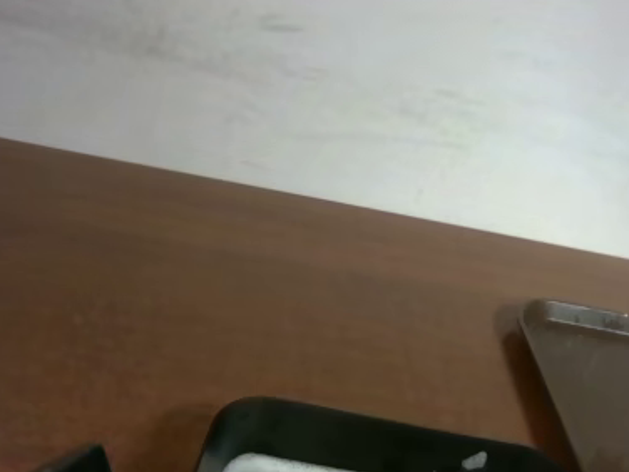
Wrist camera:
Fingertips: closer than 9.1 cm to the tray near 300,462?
nope
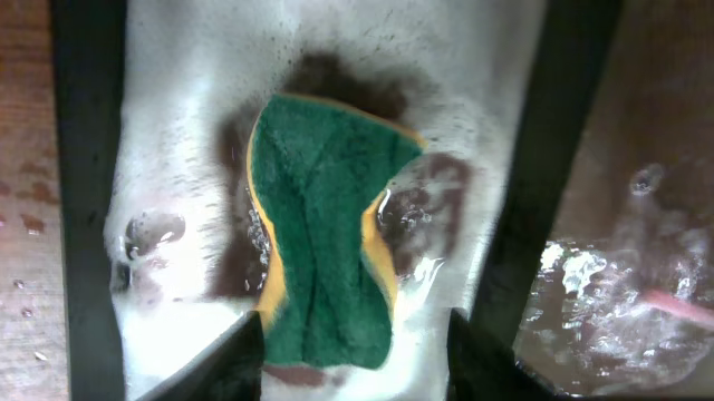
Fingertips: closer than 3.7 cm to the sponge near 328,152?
nope
